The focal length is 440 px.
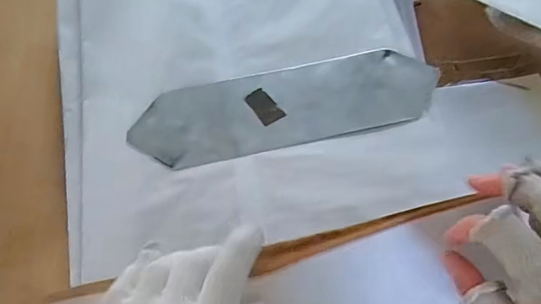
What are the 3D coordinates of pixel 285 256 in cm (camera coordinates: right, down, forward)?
(1.0, 7.1, 30.3)

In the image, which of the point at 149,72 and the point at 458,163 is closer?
the point at 458,163

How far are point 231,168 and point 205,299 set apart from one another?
0.20m

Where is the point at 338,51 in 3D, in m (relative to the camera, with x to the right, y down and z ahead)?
(0.079, -0.117, 0.515)

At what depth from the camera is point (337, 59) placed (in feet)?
1.67

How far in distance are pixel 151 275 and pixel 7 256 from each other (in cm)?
23.7

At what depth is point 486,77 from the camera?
1.708 ft

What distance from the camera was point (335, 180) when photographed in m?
0.42

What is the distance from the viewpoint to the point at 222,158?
1.489 ft

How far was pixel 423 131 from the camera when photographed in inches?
17.63

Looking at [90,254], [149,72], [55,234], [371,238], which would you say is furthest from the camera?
[149,72]

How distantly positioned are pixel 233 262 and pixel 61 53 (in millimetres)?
385

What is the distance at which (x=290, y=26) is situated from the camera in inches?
20.81

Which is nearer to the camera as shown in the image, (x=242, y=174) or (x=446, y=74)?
(x=242, y=174)

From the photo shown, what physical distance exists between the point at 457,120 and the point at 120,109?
1.172 ft

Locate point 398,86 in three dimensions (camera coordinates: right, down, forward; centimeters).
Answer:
(13.8, -7.0, 47.7)

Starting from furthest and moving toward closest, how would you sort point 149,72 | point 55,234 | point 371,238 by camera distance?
point 149,72 → point 55,234 → point 371,238

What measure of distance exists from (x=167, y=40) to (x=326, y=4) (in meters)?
0.20

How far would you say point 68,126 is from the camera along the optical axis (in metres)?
0.48

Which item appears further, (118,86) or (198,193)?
(118,86)

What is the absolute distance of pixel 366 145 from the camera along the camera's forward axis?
0.44 meters

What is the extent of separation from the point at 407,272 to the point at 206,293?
14.8 cm

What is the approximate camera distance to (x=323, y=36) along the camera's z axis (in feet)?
1.72
